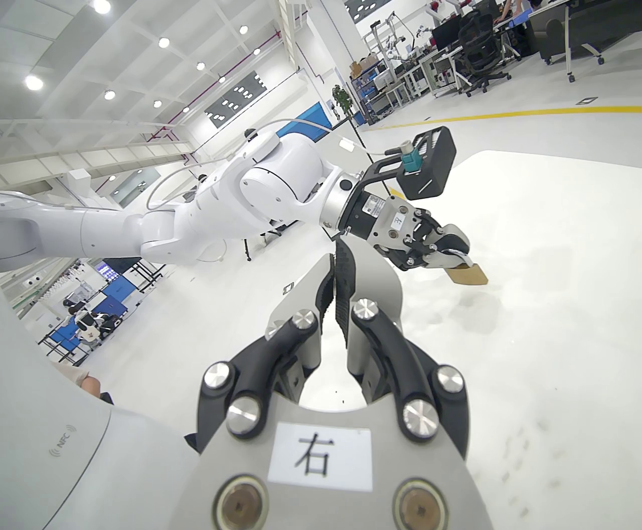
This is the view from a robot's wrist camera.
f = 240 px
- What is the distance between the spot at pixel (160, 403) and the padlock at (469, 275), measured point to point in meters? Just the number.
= 2.82
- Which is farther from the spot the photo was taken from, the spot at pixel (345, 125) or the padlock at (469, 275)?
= spot at pixel (345, 125)
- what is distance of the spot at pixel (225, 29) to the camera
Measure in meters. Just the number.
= 4.46
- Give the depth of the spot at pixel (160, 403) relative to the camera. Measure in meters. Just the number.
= 2.06
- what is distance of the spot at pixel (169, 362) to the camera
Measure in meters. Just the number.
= 2.56
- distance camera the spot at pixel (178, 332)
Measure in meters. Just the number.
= 3.06
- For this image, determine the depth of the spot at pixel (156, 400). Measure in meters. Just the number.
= 2.13
